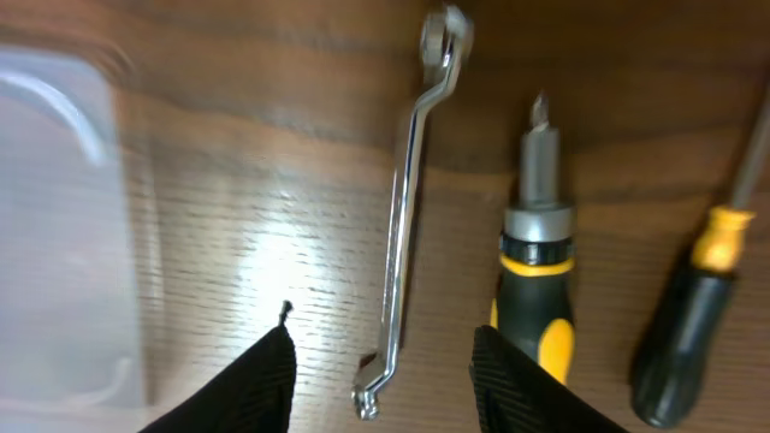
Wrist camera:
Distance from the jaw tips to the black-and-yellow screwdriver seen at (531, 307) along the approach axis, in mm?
39

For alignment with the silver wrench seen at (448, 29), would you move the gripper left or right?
right

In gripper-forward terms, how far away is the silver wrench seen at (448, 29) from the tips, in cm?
7.0

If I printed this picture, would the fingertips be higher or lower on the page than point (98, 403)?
higher

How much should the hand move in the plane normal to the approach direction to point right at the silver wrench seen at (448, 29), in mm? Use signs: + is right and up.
(22, 74)

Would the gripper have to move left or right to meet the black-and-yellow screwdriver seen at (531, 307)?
right

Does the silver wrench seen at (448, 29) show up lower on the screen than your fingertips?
no

